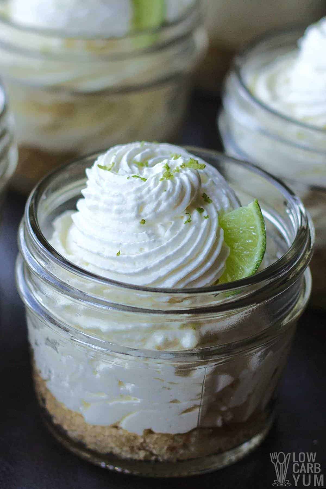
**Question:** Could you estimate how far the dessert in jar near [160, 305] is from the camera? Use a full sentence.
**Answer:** The estimated depth of the dessert in jar near [160, 305] from the camera is 0.221 m.

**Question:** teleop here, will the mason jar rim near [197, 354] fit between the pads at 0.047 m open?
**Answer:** nope

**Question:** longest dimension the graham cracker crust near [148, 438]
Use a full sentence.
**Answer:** The object referred to as the graham cracker crust near [148, 438] is roughly 0.056 m long.

